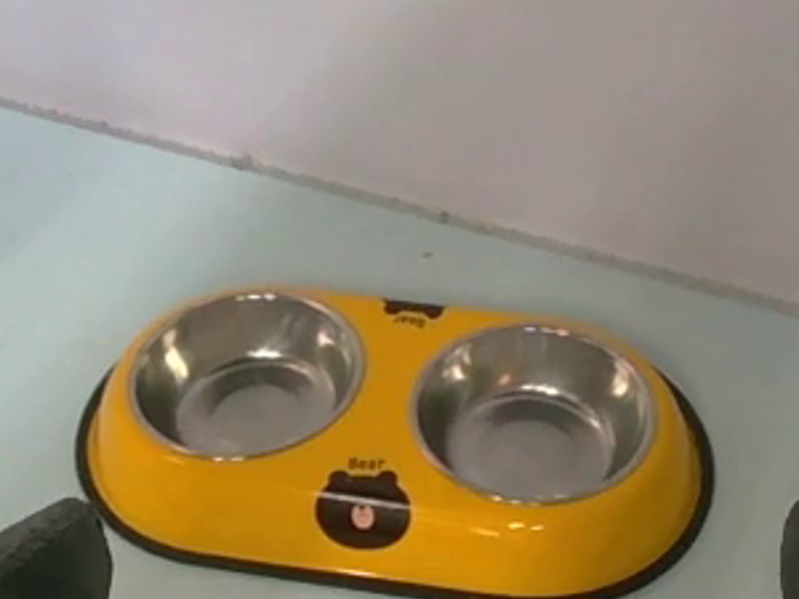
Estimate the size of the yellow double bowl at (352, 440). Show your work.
True span ≈ 36.1 cm
Opposite edges: (90, 407), (708, 485)
Apparent span = √((708 - 90)² + (485 - 407)²) = 623 px
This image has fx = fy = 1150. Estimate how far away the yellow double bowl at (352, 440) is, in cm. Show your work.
Distance from the camera = focal length · true span / apparent span = 1150 · 36.1 / 623 = 66.6 cm
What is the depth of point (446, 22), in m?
0.76
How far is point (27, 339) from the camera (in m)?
0.77
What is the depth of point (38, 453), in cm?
69.4
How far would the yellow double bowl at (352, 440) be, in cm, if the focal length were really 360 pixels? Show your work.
Distance from the camera = focal length · true span / apparent span = 360 · 36.1 / 623 = 20.9 cm
